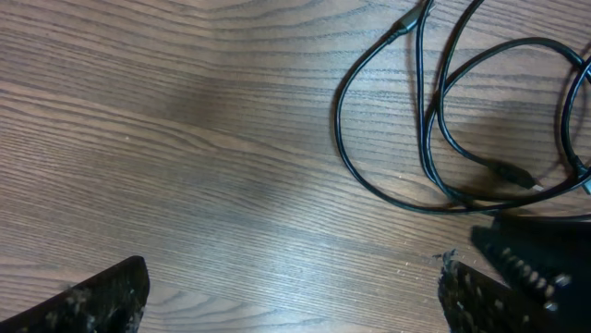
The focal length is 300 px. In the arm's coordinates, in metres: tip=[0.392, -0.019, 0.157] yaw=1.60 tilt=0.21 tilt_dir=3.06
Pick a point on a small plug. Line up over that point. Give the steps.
Small plug: pixel (510, 171)
Where the gripper would land: (291, 158)
Gap right in the picture ~ 0.191 m
Gap up in the picture ~ -0.010 m
Picture right, in the arm's axes = (cos(yaw), sin(yaw)) = (cos(1.60), sin(1.60)) = (-0.029, 1.000)
Picture up, in the arm's axes = (-sin(yaw), cos(yaw)) = (-1.000, -0.029)
Move = gap right * picture right + gap up * picture up = 0.191 * (-0.029, 1.000) + (-0.010) * (-1.000, -0.029) = (0.004, 0.191) m
Target = tip + move = (0.392, -0.019) + (0.004, 0.191) = (0.396, 0.172) m
Length of the move = sqrt(0.004**2 + 0.191**2) = 0.191 m
Lined up to begin with (within 0.02 m)? 0.191 >= 0.02, so no
